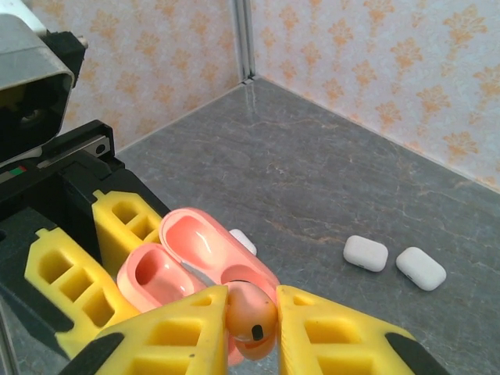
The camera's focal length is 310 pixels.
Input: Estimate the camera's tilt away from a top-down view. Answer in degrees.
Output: 42°.
